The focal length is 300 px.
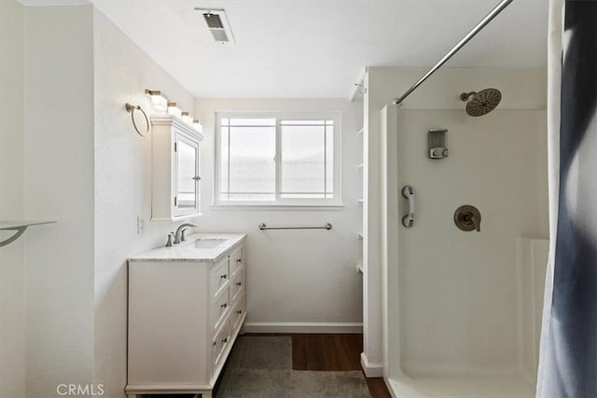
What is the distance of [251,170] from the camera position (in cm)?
311

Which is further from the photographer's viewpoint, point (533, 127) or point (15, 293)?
point (533, 127)

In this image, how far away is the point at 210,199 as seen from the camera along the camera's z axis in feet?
9.85

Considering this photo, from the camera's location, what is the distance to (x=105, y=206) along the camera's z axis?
64.2 inches

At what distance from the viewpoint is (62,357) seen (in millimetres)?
1540

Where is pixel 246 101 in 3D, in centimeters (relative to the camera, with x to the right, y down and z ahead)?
(-52, -98, 302)

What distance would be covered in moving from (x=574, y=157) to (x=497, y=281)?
75.1 inches

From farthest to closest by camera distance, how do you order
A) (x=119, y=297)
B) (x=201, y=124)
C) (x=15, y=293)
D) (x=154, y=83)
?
1. (x=201, y=124)
2. (x=154, y=83)
3. (x=119, y=297)
4. (x=15, y=293)

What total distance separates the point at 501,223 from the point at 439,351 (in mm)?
1068

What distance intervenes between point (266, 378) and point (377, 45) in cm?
244

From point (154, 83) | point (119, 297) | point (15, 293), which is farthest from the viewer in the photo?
point (154, 83)

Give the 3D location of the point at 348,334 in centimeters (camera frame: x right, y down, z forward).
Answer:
(48, 131, 293)

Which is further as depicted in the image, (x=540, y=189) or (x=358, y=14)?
(x=540, y=189)

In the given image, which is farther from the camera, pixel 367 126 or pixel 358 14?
pixel 367 126

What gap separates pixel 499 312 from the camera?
2.27m

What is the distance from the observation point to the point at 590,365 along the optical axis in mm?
697

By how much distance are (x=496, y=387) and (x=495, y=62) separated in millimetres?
2293

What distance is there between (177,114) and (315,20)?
1246 mm

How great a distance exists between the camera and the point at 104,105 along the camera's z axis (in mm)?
1619

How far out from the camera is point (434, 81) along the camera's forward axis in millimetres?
2271

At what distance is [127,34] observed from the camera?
5.91 ft

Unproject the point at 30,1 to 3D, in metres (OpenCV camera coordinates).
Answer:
(-1.33, -0.98, 1.50)

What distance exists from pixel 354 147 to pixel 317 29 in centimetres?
142
